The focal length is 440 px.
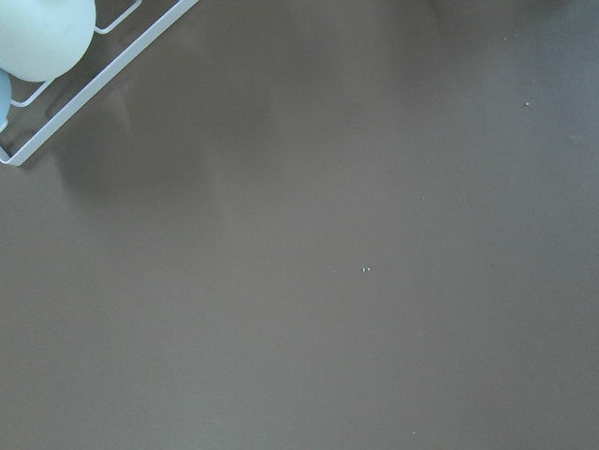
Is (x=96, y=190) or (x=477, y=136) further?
(x=96, y=190)

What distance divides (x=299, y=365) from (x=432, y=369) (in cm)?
10.4

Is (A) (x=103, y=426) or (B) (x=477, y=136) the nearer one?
(B) (x=477, y=136)

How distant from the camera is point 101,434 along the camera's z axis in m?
0.36

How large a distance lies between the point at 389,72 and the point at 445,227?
127 mm

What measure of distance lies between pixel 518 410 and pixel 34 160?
43.4cm

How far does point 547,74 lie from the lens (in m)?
0.33

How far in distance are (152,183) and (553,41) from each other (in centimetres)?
32.9

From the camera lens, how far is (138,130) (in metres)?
0.35

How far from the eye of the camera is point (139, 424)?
355 mm

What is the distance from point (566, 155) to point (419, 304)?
0.16m

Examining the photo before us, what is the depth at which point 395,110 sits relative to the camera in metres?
0.34

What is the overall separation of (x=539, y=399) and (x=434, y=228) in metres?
0.15

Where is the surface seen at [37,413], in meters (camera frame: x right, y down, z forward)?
(-0.219, 0.155, 0.361)

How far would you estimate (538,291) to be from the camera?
13.00 inches

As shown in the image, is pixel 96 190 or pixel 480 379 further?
pixel 96 190

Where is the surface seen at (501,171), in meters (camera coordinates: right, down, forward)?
(0.153, -0.043, 0.331)

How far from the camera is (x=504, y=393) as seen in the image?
33.3 centimetres

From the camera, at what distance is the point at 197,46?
0.35 m

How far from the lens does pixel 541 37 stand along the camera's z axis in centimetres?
32.8

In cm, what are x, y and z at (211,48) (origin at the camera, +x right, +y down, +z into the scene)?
(-7.1, -14.3, 34.8)
